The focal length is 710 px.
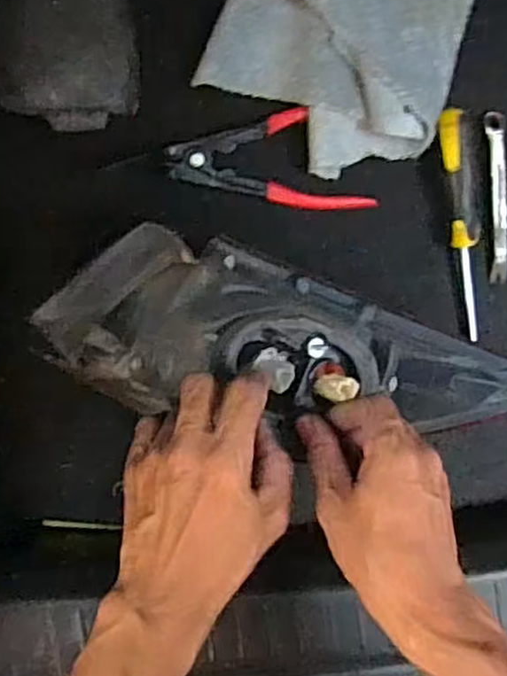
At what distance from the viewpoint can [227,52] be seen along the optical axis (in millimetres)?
560

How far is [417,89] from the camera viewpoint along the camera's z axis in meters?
0.563

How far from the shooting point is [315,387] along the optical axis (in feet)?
1.694

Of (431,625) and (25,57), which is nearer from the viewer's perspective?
(431,625)

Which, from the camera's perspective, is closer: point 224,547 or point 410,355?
point 224,547

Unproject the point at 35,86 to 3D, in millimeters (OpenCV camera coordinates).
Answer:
(-166, -192, 533)

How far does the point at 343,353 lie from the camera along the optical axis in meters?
0.516

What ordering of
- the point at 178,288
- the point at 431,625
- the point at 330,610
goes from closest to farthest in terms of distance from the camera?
1. the point at 431,625
2. the point at 178,288
3. the point at 330,610

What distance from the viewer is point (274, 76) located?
22.40 inches

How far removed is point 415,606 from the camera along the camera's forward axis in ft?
1.309

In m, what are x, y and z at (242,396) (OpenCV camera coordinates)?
(-0.006, 0.034, 0.419)

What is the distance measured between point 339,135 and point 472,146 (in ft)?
0.374

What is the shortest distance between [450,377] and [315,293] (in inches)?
4.82

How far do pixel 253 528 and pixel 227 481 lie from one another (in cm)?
3.3

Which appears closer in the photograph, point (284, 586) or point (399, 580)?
point (399, 580)

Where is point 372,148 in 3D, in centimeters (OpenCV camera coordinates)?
(9.9, -15.7, 58.3)

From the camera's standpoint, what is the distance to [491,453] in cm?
62.5

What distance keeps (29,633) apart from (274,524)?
0.206 m

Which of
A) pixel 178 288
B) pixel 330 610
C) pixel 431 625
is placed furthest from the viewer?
pixel 330 610

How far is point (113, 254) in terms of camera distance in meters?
0.442

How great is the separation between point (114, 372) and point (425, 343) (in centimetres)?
23.6

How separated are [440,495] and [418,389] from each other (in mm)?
139

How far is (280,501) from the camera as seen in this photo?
42.5cm
